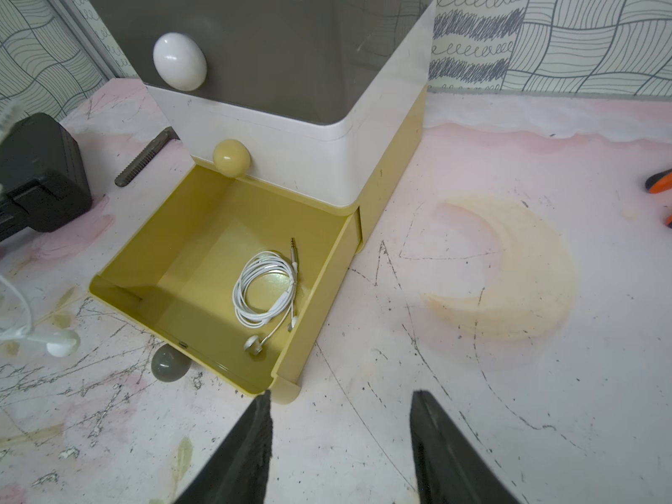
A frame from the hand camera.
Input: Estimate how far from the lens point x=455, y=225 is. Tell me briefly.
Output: The camera sees point x=455, y=225 at a depth of 29.6 centimeters.
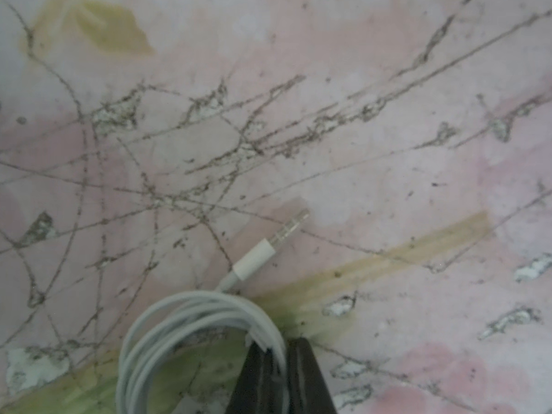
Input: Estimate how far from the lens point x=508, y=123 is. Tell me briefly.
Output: The camera sees point x=508, y=123 at a depth of 9.0 centimeters.
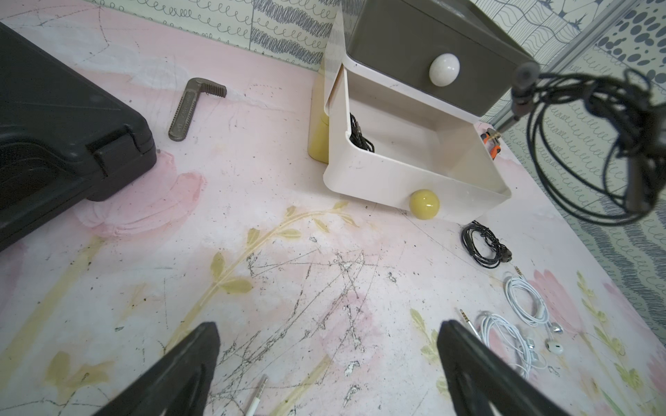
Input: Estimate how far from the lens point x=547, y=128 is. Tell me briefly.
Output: The camera sees point x=547, y=128 at a depth of 68.6 centimeters.
